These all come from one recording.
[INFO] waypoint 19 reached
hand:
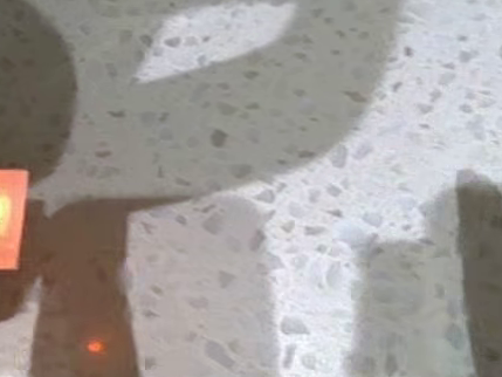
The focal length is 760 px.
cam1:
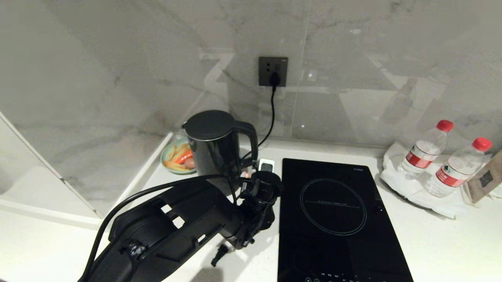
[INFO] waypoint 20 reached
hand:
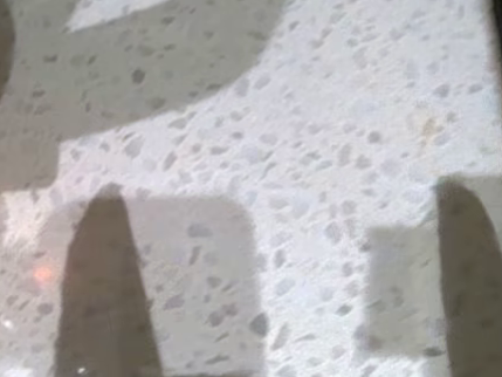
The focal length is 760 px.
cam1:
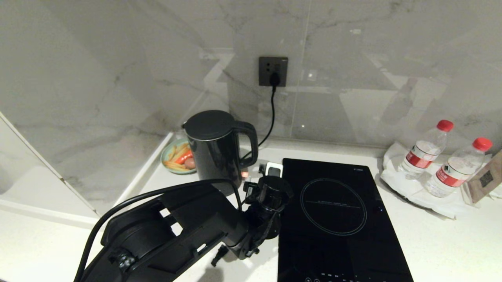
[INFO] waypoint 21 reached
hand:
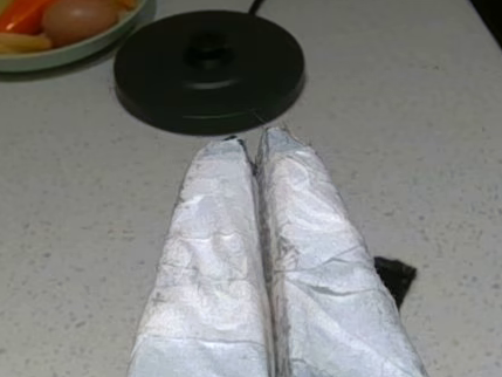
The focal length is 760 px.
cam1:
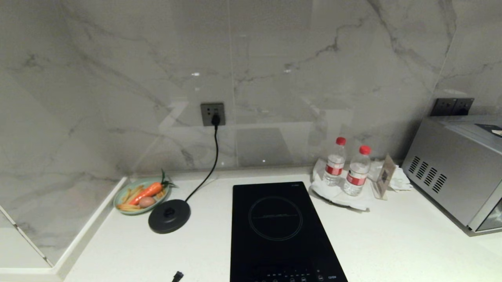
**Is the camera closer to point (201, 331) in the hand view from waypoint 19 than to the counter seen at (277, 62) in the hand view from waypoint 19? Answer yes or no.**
Yes.

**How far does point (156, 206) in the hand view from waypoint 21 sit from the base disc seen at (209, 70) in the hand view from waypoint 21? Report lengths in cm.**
12.5

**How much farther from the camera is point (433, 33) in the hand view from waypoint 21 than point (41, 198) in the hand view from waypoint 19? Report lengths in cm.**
43.4

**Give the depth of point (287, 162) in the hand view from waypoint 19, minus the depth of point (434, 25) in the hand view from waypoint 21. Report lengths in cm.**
-44.3

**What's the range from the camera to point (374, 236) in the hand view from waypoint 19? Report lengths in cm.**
15.6

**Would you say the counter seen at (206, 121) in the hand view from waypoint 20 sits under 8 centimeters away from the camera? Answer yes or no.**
No.

